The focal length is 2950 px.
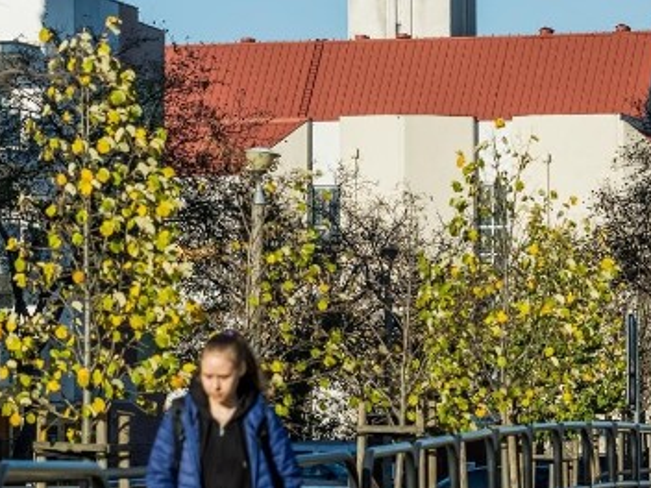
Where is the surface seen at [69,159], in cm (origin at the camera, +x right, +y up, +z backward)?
(-230, 75, -2647)

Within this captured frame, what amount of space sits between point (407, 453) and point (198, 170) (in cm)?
5902

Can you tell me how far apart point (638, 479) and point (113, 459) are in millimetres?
7399

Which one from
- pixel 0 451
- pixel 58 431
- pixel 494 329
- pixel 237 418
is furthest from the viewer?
pixel 0 451

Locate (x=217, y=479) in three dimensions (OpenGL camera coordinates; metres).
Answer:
(-0.42, -0.91, -11.42)

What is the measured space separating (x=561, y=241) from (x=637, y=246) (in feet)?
107

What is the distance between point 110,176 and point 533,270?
13.3 metres

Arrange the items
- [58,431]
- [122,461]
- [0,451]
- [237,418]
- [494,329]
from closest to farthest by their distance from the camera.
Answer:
[237,418]
[122,461]
[494,329]
[58,431]
[0,451]

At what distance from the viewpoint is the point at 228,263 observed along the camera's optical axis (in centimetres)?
5190

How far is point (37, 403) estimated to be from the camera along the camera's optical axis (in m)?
24.6

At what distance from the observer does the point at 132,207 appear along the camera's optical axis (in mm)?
25609

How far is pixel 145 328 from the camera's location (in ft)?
82.6

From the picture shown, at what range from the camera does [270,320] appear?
3547 cm

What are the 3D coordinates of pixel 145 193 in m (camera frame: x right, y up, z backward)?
(-1.55, 0.44, -25.39)

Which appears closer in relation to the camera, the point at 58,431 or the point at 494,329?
the point at 494,329

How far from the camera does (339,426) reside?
75641 mm

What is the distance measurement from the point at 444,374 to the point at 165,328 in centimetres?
1045

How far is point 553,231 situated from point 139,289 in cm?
1630

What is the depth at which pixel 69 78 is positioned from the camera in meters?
26.6

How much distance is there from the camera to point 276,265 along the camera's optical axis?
36142mm

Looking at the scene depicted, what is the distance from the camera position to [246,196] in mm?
60344

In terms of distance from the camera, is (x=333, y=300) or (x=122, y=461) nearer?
(x=122, y=461)
